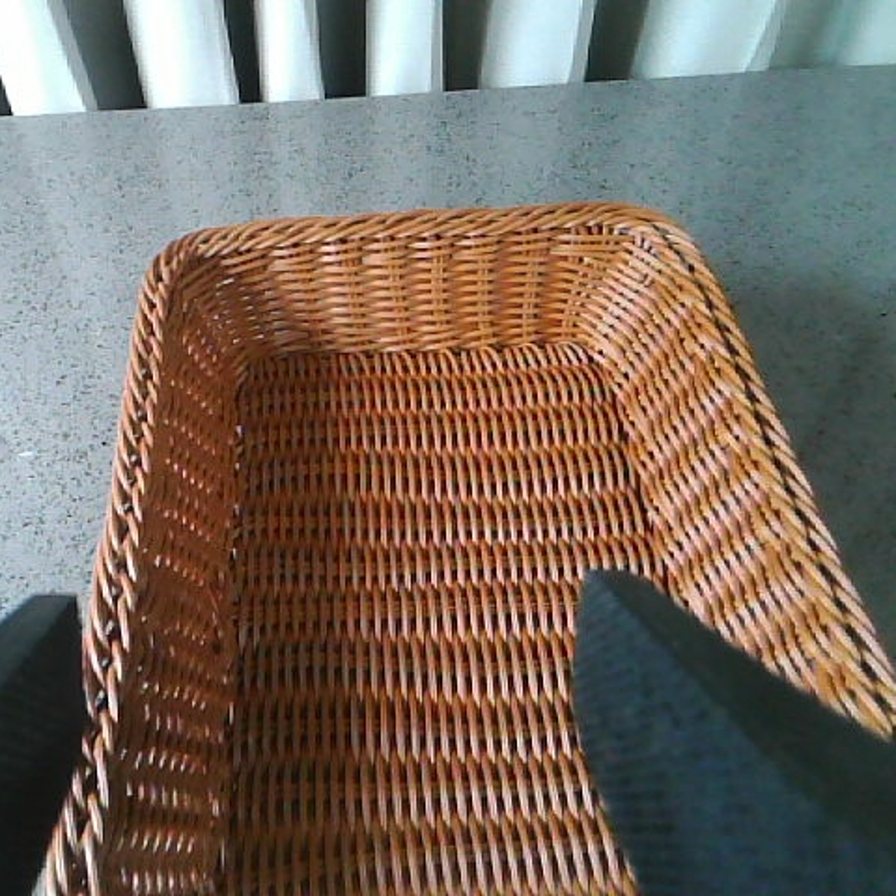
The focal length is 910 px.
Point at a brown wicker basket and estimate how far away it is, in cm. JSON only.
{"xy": [398, 420], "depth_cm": 41.5}
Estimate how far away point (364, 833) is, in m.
0.31
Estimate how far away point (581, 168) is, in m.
0.56
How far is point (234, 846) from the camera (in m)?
0.31
